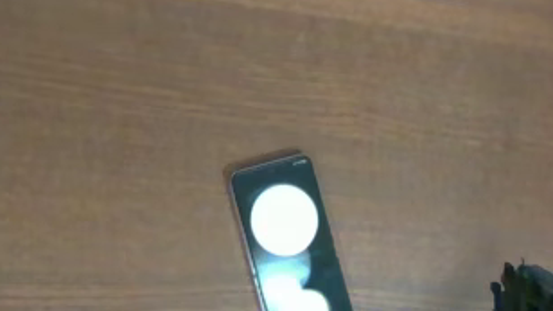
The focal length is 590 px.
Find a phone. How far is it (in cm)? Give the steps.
Position in the image: (297, 272)
Endpoints: (252, 275), (334, 252)
Apparent size = sqrt((334 - 252)^2 + (275 - 252)^2) = 85 px
Actual size ≈ 6.9 cm
Distance from the camera = focal length * actual size / apparent size = 590 * 6.9 / 85 = 47.9 cm
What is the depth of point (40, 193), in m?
0.45
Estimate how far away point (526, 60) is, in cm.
56.1
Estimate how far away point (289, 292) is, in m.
0.47
